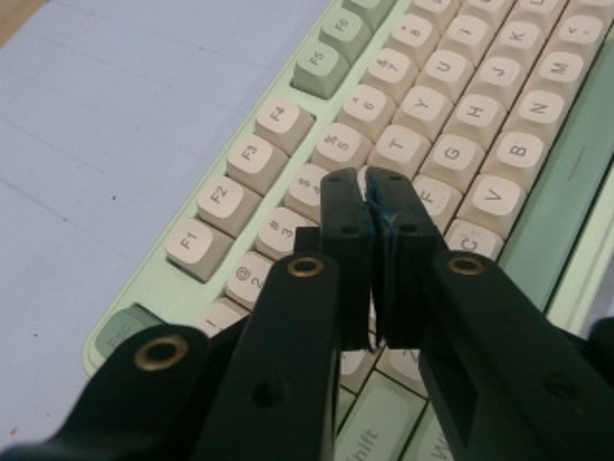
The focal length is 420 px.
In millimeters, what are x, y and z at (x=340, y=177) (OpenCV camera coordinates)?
(9, -14, 112)

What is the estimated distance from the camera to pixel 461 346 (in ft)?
0.208

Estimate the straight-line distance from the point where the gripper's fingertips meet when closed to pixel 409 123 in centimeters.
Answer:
6.0

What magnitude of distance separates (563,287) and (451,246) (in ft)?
0.116

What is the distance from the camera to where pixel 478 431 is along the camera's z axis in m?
0.059

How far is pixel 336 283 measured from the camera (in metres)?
0.074

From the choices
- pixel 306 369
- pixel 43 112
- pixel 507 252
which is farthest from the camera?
pixel 43 112

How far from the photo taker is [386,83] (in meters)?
0.155

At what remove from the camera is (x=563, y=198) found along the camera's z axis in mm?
124

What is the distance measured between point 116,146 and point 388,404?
196mm

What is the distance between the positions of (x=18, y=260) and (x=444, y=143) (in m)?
0.212

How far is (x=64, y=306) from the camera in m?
0.200

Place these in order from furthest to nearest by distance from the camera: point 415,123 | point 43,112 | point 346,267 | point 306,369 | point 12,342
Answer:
point 43,112
point 12,342
point 415,123
point 346,267
point 306,369

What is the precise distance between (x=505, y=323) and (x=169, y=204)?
176 millimetres

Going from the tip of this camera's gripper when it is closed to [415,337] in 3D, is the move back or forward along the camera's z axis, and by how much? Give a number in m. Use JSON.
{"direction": "back", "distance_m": 0.018}

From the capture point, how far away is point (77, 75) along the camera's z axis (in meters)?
0.268

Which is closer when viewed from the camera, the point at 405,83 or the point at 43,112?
the point at 405,83

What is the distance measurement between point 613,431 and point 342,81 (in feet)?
0.492

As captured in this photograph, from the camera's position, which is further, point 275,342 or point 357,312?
point 357,312

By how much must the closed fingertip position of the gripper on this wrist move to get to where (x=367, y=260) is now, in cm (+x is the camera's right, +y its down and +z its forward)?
(-0.1, 1.1, -2.2)

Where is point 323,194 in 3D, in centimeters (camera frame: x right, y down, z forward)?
(0.4, -0.9, 10.2)

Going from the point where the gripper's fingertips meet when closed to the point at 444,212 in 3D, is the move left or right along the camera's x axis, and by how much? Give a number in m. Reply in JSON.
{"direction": "right", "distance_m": 0.031}

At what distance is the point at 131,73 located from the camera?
0.254m

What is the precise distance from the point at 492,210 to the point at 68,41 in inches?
11.48

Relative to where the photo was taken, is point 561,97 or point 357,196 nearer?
point 357,196

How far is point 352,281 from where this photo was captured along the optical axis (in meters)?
0.086

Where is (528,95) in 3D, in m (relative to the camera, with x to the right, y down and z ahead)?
(0.078, -0.048, 0.141)
